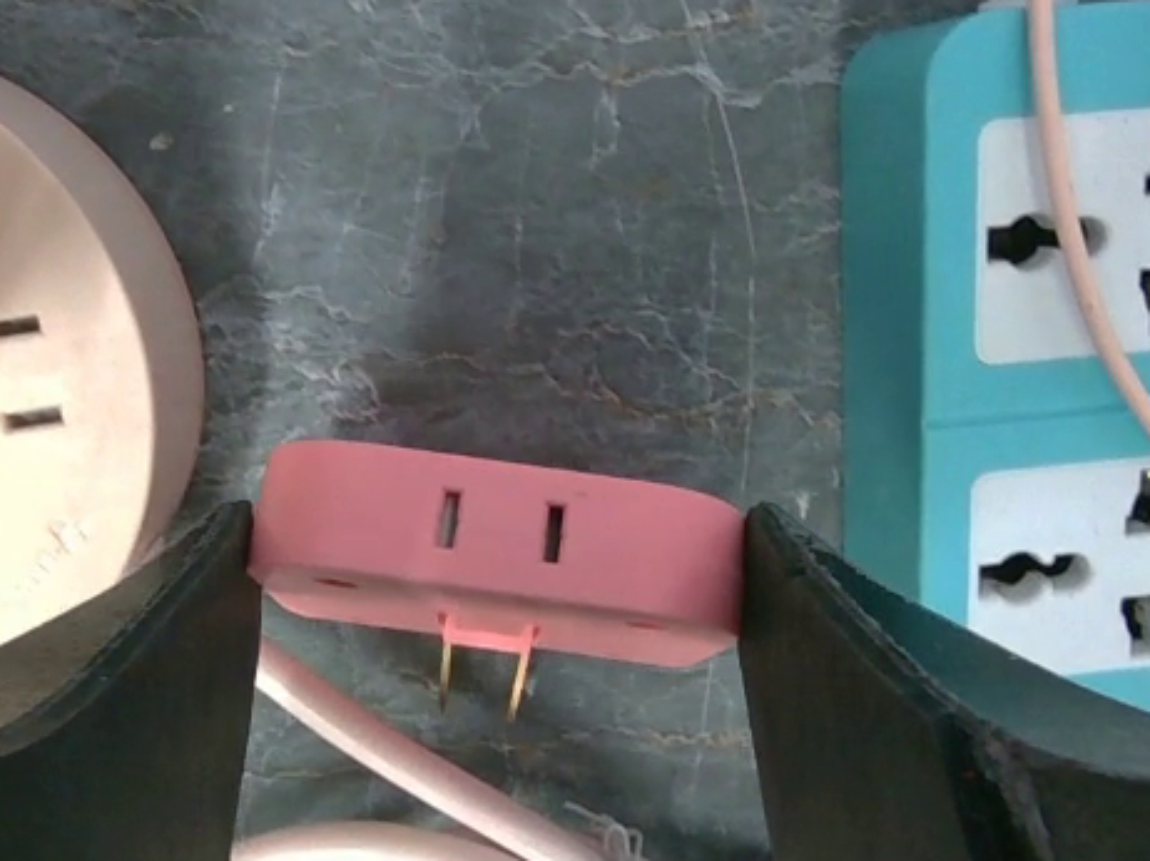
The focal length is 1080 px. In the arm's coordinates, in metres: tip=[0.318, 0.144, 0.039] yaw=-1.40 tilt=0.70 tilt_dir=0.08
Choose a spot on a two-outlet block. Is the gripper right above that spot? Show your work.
Two-outlet block: pixel (1061, 376)
Where the gripper would land: (503, 525)
Gap right in the picture ~ 0.078 m
Gap up in the picture ~ 0.019 m
Picture right, in the arm's axes = (cos(yaw), sin(yaw)) = (cos(-1.40), sin(-1.40)) = (0.170, -0.985)
Picture up, in the arm's axes = (-sin(yaw), cos(yaw)) = (0.985, 0.170)
Move = gap right * picture right + gap up * picture up = 0.078 * (0.170, -0.985) + 0.019 * (0.985, 0.170) = (0.032, -0.074) m
Target = tip + move = (0.318, 0.144) + (0.032, -0.074) = (0.350, 0.070) m
Distance to move = sqrt(0.032**2 + (-0.074)**2) = 0.081 m
Lined up (within 0.02 m)? 0.081 >= 0.02, so no
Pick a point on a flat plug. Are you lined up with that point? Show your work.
Flat plug: pixel (499, 556)
Where the gripper would land: (503, 525)
Gap right in the picture ~ -0.003 m
Gap up in the picture ~ 0.002 m
Picture right, in the arm's axes = (cos(yaw), sin(yaw)) = (cos(-1.40), sin(-1.40)) = (0.170, -0.985)
Picture up, in the arm's axes = (-sin(yaw), cos(yaw)) = (0.985, 0.170)
Move = gap right * picture right + gap up * picture up = -0.003 * (0.170, -0.985) + 0.002 * (0.985, 0.170) = (0.001, 0.003) m
Target = tip + move = (0.318, 0.144) + (0.001, 0.003) = (0.319, 0.147) m
Distance to move = sqrt(0.001**2 + 0.003**2) = 0.003 m
Lined up (within 0.02 m)? 0.003 < 0.02, so yes
